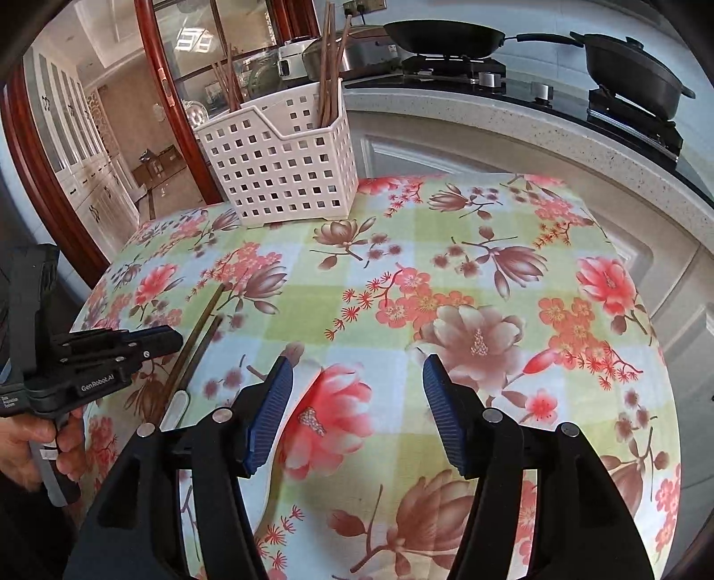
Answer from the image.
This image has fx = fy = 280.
The camera is separated from point (274, 250) by 27.9 centimetres.
The camera is separated from point (483, 509) by 4.1 centimetres.
The camera is separated from point (164, 143) by 389.1 centimetres.
The camera is separated from point (240, 209) by 29.6 centimetres.
The camera is separated from point (156, 126) by 354.9 centimetres.
The camera is separated from point (206, 274) by 27.8 centimetres.
